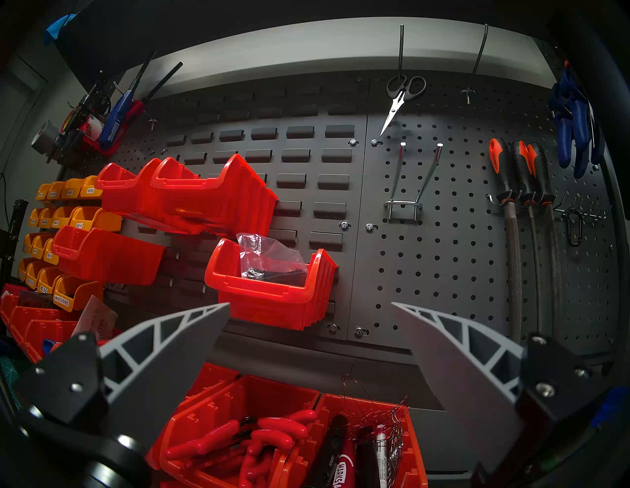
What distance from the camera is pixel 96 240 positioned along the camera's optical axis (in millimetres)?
291

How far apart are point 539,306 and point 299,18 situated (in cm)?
74.7

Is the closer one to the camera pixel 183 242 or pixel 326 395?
pixel 326 395

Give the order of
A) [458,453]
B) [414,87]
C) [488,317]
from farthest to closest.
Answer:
[414,87], [488,317], [458,453]

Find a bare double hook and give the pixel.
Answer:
[396, 173]

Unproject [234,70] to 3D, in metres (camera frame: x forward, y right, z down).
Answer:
(0.694, -0.242, -0.543)

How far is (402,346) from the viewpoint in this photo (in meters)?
0.31

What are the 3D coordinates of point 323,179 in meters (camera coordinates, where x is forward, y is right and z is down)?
(0.392, 0.020, -0.102)

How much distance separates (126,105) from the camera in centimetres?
43.8

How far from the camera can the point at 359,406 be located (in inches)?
10.66

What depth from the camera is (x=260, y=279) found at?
0.24m

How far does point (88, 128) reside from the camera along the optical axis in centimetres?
46.6

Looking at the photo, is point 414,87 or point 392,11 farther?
point 392,11

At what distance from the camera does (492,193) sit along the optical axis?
33.1cm

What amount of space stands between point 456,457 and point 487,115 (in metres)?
0.52

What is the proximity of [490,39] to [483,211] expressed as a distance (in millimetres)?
656

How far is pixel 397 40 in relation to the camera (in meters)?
0.60

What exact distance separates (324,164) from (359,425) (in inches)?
14.92

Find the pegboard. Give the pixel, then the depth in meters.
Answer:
(443, 260), 0.325 meters
